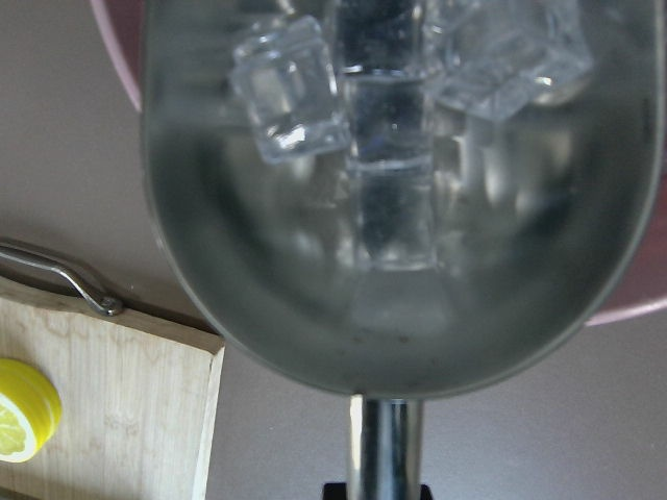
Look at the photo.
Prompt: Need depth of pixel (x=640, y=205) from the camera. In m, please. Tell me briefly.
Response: Seen from the camera, pixel (x=640, y=205) lies at a depth of 0.101 meters.

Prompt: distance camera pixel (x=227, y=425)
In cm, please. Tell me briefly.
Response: Pixel (x=227, y=425) appears at a camera distance of 29.5 centimeters.

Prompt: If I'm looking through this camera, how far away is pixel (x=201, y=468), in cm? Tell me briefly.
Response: Looking through the camera, pixel (x=201, y=468) is about 29.9 centimeters away.

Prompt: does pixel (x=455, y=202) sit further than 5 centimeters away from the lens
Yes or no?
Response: Yes.

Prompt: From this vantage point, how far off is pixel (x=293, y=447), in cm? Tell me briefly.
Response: Relative to the camera, pixel (x=293, y=447) sits at a depth of 29.2 centimeters.

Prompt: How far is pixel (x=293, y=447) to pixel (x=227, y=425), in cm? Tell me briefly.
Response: The straight-line distance between pixel (x=293, y=447) and pixel (x=227, y=425) is 4.2 centimeters.

